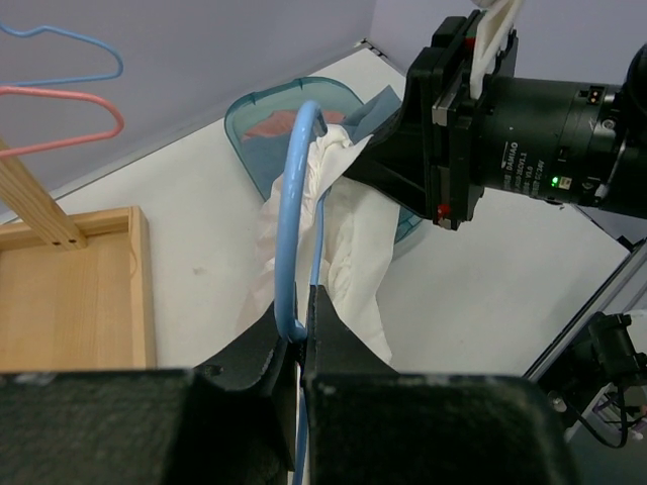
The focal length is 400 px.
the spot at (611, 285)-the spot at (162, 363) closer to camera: The spot at (162, 363).
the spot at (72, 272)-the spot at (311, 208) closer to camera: The spot at (311, 208).
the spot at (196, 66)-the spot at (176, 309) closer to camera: The spot at (176, 309).
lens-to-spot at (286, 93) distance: 74.8 cm.
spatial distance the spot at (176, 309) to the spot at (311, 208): 42.3 cm.
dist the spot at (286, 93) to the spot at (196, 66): 16.7 cm.
